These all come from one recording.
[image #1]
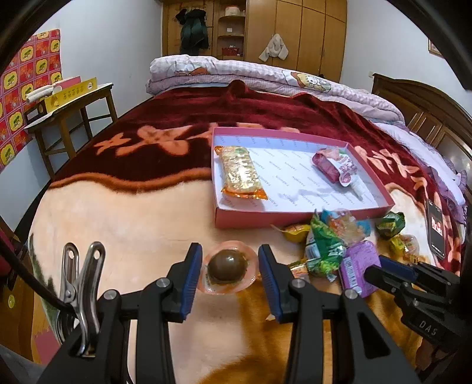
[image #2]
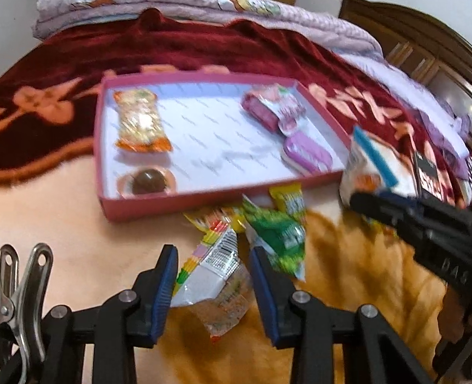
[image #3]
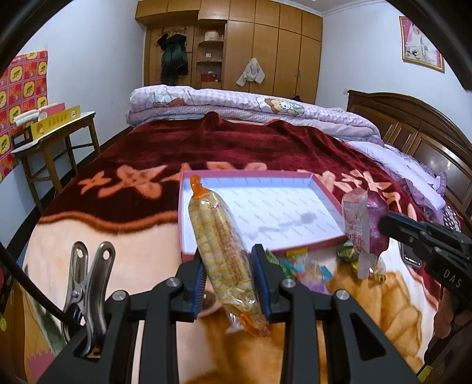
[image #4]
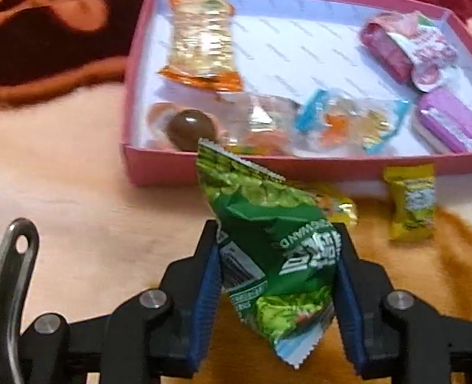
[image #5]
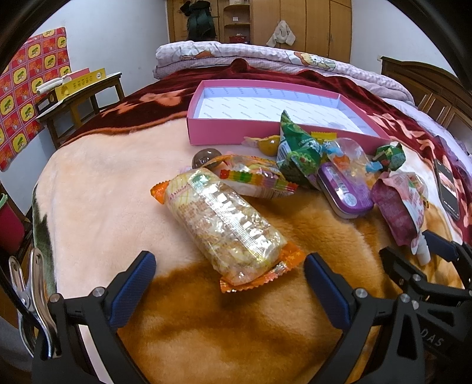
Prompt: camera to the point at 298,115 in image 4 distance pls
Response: 19.6 cm

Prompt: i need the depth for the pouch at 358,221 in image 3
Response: 14.1 cm

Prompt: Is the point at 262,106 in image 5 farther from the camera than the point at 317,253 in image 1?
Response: yes

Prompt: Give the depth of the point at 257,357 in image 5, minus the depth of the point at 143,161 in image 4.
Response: -9.3 cm

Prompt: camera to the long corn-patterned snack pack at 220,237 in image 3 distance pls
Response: 9.6 cm

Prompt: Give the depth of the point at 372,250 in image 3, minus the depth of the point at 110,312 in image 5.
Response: 7.8 cm

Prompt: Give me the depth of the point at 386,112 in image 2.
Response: 49.4 cm

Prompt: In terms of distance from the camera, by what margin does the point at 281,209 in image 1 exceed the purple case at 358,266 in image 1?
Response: 6.6 cm

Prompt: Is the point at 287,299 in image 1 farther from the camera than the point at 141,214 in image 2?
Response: no

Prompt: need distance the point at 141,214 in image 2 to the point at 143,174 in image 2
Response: 3.5 cm

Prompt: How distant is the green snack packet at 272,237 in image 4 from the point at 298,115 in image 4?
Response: 11.4 cm

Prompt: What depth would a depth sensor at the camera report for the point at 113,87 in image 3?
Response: 162.3 cm

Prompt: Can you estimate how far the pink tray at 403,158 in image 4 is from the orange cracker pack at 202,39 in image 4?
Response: 14.0 cm

